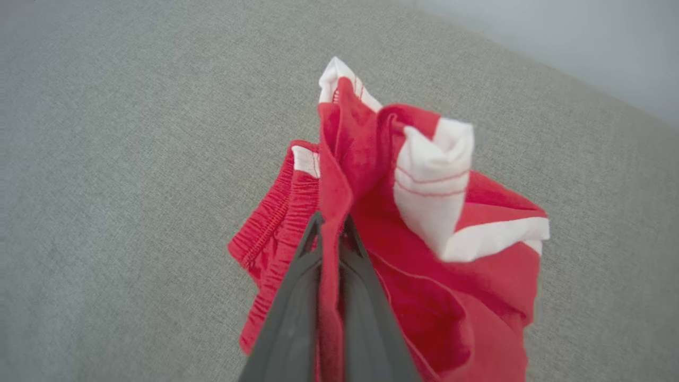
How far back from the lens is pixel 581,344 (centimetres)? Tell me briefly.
About 14.5 cm from the camera.
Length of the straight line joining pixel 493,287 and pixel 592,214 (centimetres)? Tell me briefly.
11.1 cm
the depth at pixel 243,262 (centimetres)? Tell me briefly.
About 16.0 cm from the camera.
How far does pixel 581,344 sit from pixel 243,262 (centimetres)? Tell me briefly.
~20.9 cm
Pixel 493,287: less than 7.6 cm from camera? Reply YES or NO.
NO
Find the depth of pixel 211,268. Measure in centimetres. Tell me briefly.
Depth: 17.4 cm.
